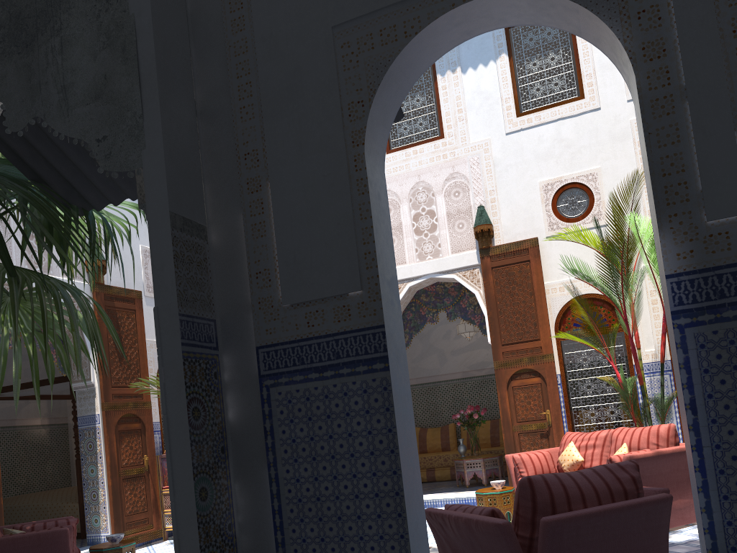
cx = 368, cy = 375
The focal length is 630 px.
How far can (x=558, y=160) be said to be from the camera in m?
6.08

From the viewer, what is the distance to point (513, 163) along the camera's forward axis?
624 centimetres

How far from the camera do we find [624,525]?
2242 mm

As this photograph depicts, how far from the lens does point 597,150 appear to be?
5.95m

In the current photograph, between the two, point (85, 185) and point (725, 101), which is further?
point (85, 185)

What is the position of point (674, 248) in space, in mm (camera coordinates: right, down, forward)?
(720, -301, 1483)

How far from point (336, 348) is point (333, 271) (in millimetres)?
221

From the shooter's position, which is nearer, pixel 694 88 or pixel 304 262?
pixel 694 88

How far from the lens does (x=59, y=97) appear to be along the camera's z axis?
6.04 ft

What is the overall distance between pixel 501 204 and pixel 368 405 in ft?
16.5

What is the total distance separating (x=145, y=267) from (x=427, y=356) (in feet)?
13.1

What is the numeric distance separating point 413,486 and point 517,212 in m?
5.14

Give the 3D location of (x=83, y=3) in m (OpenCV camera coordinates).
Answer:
(-0.83, -1.08, 1.82)

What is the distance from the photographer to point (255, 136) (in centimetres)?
193

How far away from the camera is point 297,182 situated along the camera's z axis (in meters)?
1.86

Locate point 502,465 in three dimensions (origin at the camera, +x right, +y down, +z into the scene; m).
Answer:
(1.53, 1.02, 7.23)

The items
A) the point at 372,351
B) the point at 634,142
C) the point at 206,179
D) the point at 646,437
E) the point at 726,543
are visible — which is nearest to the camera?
the point at 726,543

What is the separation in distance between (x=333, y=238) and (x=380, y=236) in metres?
0.21

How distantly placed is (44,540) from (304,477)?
2287 millimetres

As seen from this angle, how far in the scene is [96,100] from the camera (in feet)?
5.90

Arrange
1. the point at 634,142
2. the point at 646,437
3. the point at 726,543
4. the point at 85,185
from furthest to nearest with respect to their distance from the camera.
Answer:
the point at 634,142
the point at 646,437
the point at 85,185
the point at 726,543

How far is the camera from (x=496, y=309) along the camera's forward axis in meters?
6.20
